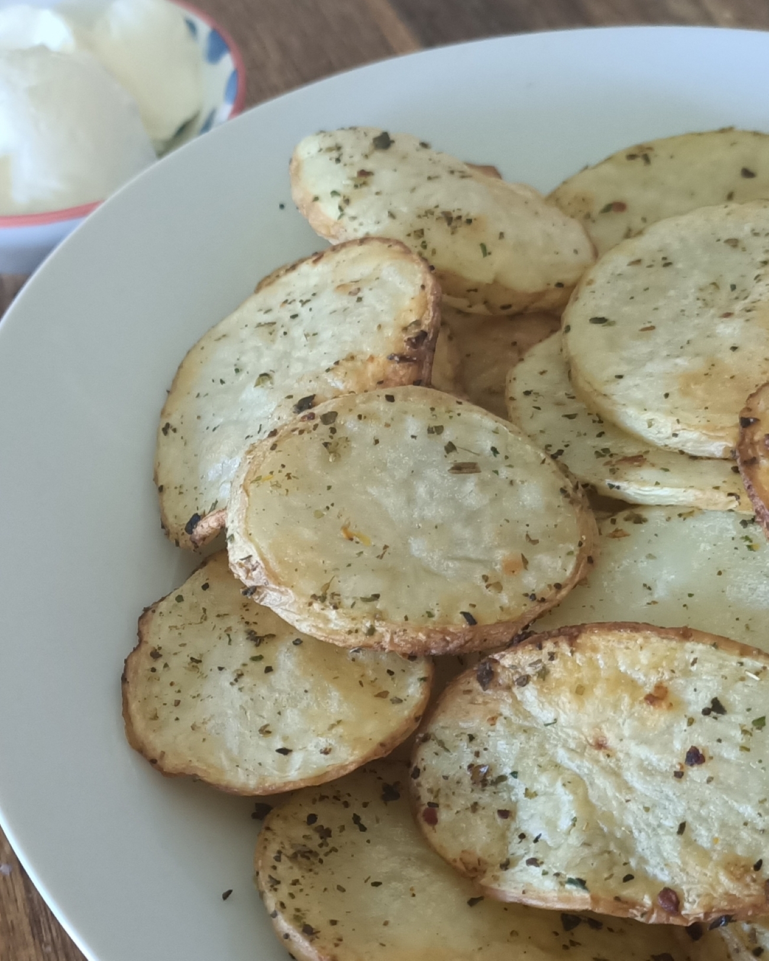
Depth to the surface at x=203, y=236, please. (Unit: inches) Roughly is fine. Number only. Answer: 13
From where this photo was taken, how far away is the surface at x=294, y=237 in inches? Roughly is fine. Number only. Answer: 13
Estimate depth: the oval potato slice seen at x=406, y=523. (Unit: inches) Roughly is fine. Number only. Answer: 10
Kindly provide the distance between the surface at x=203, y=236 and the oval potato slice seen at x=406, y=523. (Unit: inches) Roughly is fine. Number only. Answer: 4
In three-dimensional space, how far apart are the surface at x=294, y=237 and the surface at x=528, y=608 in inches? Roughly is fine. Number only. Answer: 5
